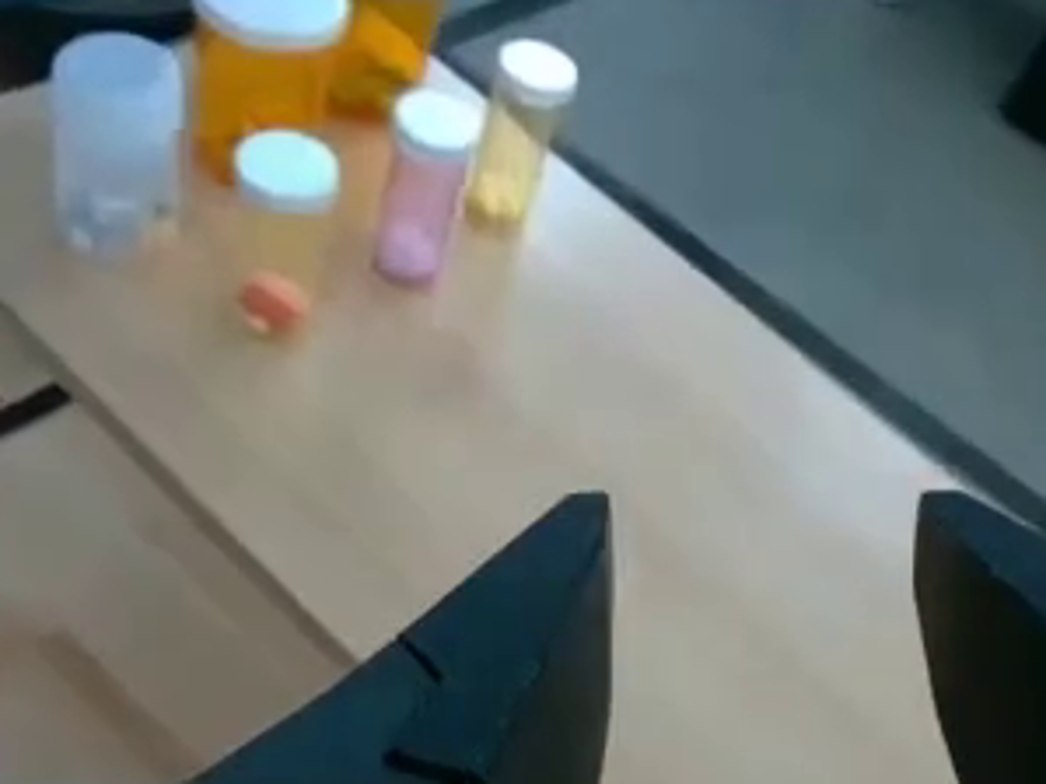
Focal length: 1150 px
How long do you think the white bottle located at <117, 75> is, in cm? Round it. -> 6 cm
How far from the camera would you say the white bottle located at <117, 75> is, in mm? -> 304 mm
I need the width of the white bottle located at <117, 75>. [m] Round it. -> 0.03 m
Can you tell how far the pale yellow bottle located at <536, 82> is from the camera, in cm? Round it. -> 37 cm
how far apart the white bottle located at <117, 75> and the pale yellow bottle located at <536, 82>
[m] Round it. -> 0.12 m
